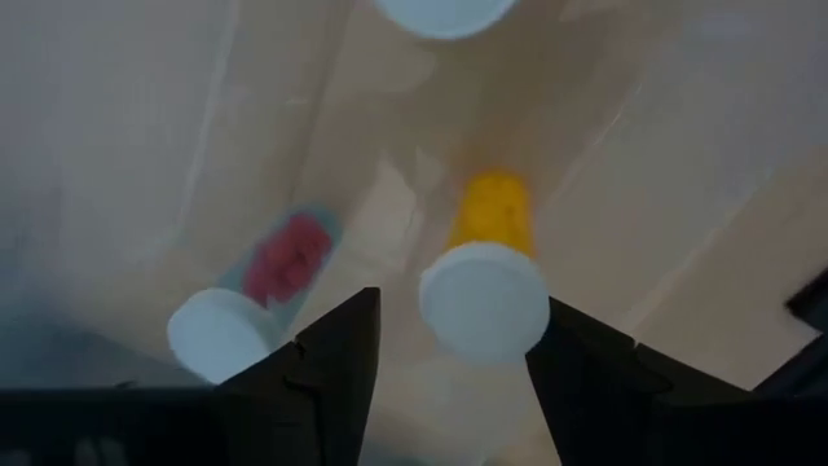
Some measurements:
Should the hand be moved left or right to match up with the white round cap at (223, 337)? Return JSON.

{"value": "left"}

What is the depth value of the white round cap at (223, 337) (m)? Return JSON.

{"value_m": 0.105}

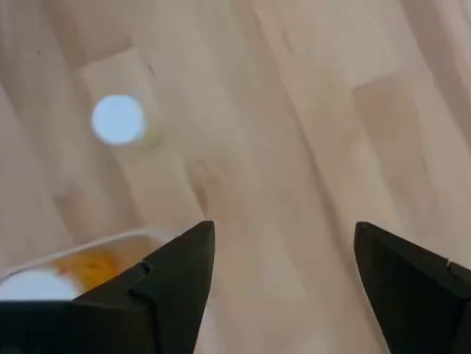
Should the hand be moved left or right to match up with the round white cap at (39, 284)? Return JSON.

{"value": "left"}

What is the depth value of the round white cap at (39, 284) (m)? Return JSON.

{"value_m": 0.156}

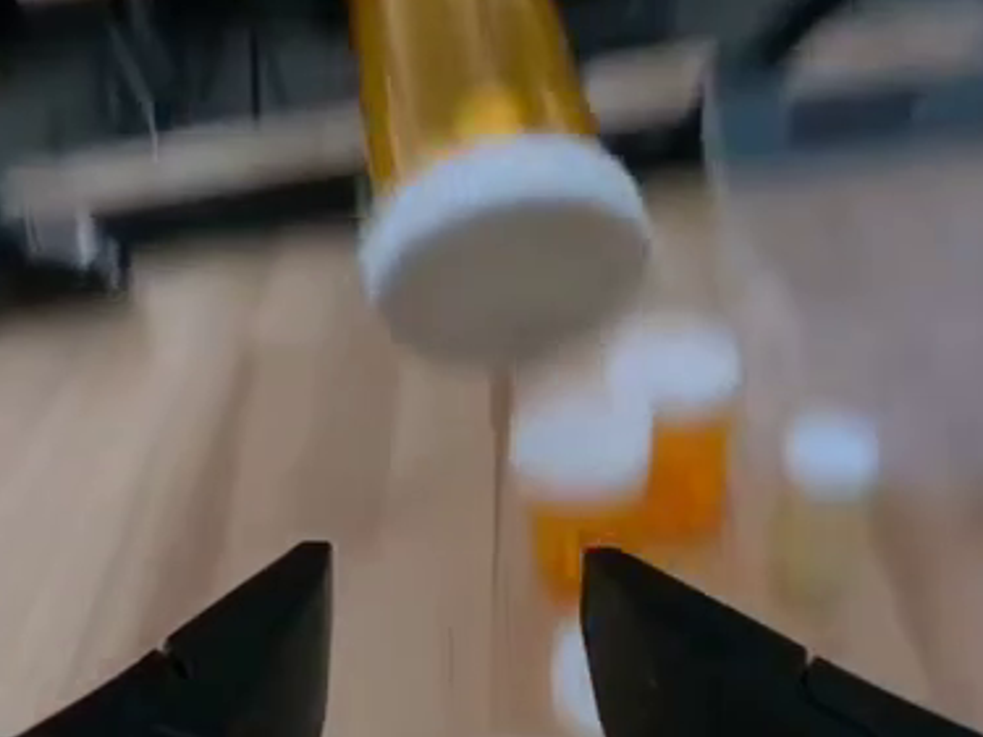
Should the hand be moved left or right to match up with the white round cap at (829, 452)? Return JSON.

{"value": "right"}

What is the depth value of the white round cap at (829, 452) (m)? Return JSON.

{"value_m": 0.255}

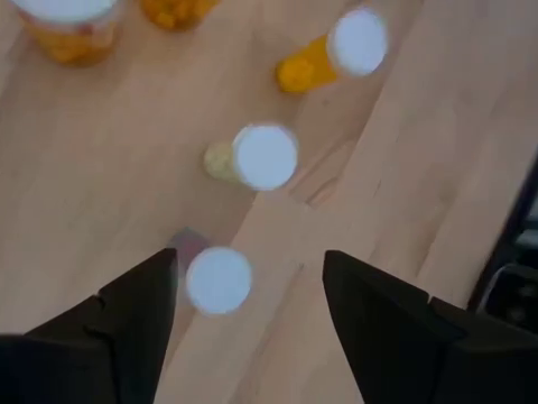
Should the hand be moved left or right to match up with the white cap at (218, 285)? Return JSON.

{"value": "left"}

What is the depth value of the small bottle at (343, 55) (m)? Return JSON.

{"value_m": 0.153}

